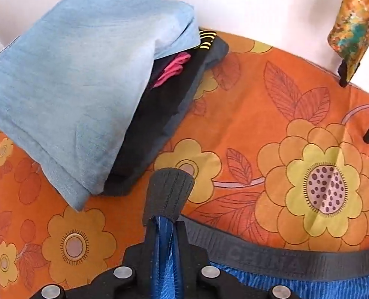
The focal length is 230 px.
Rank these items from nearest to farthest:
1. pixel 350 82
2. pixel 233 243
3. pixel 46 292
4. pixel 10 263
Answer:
1. pixel 46 292
2. pixel 233 243
3. pixel 10 263
4. pixel 350 82

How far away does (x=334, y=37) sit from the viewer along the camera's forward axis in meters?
0.20

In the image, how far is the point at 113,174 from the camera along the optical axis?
22.4 cm

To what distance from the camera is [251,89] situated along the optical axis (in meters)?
0.29

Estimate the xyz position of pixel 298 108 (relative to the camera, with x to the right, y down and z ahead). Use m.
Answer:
(0.144, -0.054, 0.264)

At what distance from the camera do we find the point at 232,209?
0.731ft

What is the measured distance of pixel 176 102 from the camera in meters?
0.26

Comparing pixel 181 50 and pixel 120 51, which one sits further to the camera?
pixel 181 50

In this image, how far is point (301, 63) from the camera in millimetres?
298

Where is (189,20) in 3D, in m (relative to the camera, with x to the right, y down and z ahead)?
(0.009, -0.155, 0.244)

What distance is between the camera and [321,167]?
0.23 meters

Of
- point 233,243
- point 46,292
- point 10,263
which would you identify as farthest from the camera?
point 10,263

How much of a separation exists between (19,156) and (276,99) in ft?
1.31

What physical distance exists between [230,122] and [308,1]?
0.20m

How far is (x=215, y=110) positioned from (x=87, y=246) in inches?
8.70

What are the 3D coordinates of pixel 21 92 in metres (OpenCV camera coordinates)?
(-0.197, -0.076, 0.227)

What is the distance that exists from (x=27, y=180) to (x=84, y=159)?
0.19 m

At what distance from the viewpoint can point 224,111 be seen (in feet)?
0.91

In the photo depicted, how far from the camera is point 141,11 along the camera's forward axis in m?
0.26

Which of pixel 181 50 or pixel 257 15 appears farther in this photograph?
pixel 257 15

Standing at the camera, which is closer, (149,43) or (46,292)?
(46,292)

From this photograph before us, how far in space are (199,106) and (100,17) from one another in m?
0.19

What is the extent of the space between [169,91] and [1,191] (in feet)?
1.03
